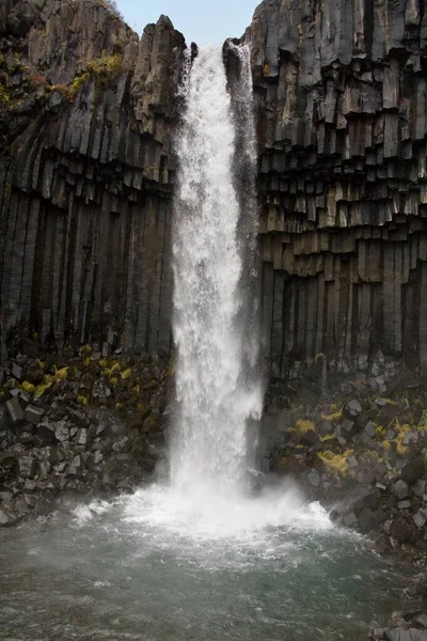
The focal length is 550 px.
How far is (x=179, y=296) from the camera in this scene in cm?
1905

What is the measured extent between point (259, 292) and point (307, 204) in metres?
3.31

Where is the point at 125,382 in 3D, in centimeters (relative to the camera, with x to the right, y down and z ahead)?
(-287, 203, 1806)

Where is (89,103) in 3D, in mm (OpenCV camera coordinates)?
(-4077, -7121, 18188)

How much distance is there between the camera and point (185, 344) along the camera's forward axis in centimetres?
1869

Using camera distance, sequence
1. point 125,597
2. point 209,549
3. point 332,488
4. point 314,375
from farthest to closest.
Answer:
point 314,375 > point 332,488 > point 209,549 > point 125,597

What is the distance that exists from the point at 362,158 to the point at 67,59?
1034 centimetres

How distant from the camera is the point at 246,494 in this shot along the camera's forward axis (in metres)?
16.4

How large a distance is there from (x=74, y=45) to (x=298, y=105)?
316 inches

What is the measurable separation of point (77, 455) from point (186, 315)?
5858 mm

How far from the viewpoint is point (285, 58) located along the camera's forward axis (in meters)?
17.7

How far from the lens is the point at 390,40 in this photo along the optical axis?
16.1 metres

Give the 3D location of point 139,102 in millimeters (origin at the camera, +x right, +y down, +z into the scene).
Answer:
(-2461, -7242, 18406)

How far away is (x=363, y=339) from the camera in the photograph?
17828 mm

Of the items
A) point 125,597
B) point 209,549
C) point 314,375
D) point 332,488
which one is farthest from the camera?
point 314,375

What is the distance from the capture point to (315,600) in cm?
1021

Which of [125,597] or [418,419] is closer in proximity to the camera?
[125,597]

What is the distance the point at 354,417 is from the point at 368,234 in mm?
5782

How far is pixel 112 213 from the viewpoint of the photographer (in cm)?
1914

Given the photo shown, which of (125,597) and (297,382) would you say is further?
(297,382)

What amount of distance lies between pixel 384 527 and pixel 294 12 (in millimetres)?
15517

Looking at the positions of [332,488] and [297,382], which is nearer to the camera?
[332,488]

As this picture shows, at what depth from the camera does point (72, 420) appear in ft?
54.9
